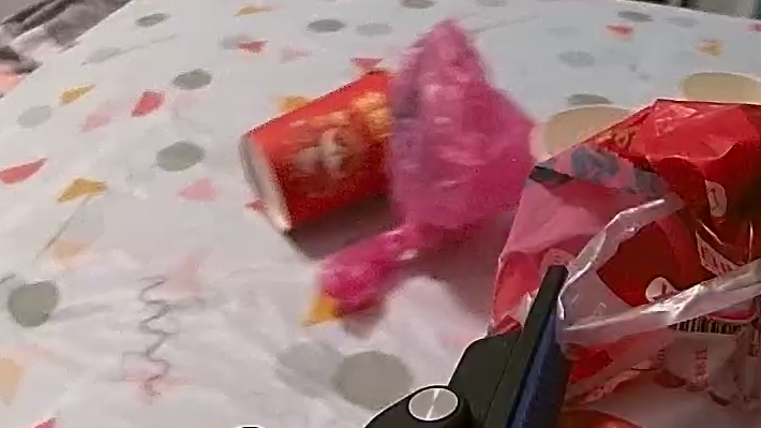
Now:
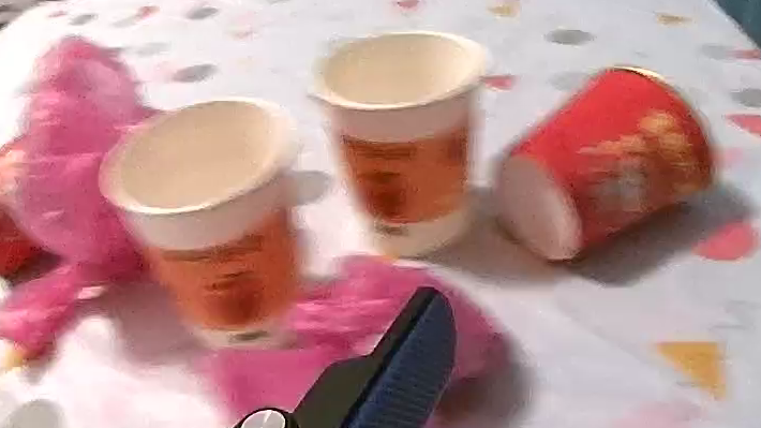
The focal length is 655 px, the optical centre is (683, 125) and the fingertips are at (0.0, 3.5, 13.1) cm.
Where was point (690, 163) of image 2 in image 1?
out of view
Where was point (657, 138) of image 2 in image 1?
out of view
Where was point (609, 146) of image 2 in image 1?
out of view
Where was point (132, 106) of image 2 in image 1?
[507, 98]
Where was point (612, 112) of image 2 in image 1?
out of view
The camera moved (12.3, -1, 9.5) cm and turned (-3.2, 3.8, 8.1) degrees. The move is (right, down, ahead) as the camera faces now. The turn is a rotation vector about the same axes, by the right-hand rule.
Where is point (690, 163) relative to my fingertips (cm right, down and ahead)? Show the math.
Match in image 1: out of view, so can't triangulate
Depth ≈ 29.7 cm
Right of the camera = (x - centre x) × depth / focal length = (690 - 683) × 29.7 / 655 = 0.3 cm
Down from the camera = (y - centre y) × depth / focal length = (163 - 125) × 29.7 / 655 = 1.7 cm
From the fingertips = (right, down, depth) - fingertips = (0.3, 1.7, 29.7) - (0.0, 3.5, 13.1) = (0.3, -1.8, 16.6) cm
Between the fingers? no
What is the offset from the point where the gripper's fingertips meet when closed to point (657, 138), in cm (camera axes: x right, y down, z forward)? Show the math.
Match in image 1: out of view, so can't triangulate
Depth ≈ 28.9 cm
Right of the camera = (x - centre x) × depth / focal length = (657 - 683) × 28.9 / 655 = -1.1 cm
Down from the camera = (y - centre y) × depth / focal length = (138 - 125) × 28.9 / 655 = 0.6 cm
From the fingertips = (right, down, depth) - fingertips = (-1.1, 0.6, 28.9) - (0.0, 3.5, 13.1) = (-1.1, -2.9, 15.8) cm
Between the fingers? no
